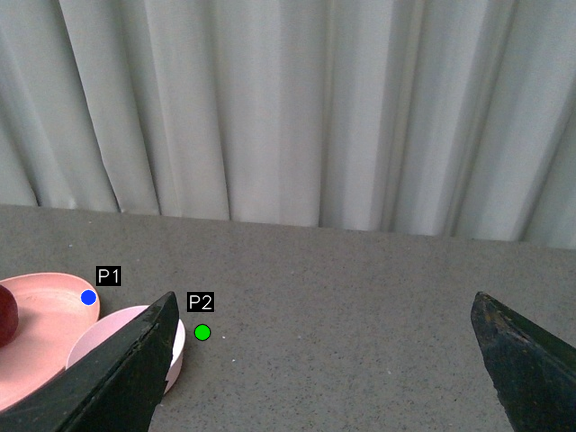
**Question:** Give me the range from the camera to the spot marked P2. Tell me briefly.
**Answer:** Approximately 460 millimeters.

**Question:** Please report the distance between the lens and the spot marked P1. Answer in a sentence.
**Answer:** I'd say 486 millimeters.

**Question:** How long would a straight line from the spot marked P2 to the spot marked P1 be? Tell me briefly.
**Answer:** Approximately 170 millimeters.

